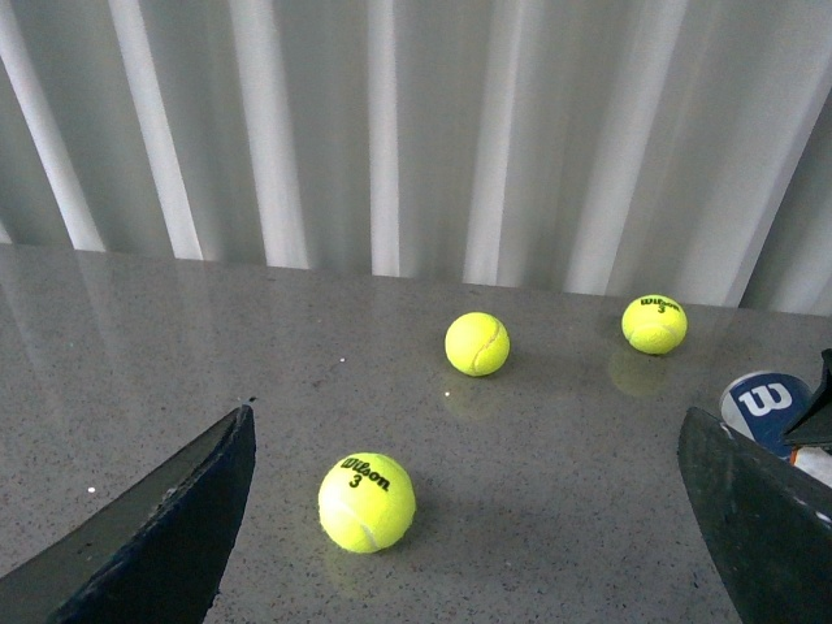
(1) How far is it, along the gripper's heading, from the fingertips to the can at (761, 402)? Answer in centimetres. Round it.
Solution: 20cm
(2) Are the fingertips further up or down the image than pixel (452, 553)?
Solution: up
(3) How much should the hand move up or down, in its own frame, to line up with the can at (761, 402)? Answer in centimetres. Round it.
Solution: 16cm down
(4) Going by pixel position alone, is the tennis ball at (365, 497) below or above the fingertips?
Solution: below
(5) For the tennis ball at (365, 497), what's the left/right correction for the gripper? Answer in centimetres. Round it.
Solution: 4cm to the left
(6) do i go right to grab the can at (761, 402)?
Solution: yes
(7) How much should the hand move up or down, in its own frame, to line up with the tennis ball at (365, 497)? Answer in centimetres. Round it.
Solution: 21cm down
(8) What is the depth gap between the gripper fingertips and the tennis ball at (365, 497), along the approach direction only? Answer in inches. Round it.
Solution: 6in
